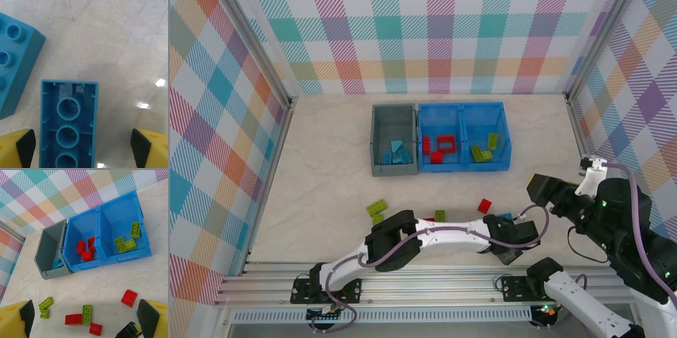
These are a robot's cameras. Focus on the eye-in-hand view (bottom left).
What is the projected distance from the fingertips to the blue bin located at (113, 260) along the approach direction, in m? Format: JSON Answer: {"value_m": 0.352}
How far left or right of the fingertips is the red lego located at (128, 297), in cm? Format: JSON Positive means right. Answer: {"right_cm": 13.6}
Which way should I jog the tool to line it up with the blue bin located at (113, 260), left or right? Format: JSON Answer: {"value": "right"}
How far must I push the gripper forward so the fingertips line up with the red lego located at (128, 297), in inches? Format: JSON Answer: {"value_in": 10.0}
